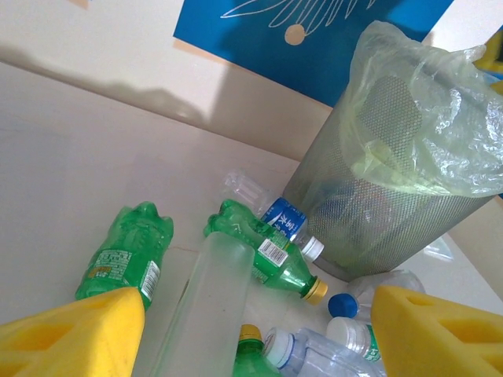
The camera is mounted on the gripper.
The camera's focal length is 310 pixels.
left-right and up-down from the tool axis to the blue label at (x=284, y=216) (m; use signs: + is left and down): [-0.04, +0.13]
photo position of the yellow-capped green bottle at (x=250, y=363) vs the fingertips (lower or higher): lower
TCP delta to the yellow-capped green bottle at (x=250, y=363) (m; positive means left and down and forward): [+0.00, +0.17, +0.10]
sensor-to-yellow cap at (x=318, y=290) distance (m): 0.35
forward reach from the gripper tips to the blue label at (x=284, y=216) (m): 0.27
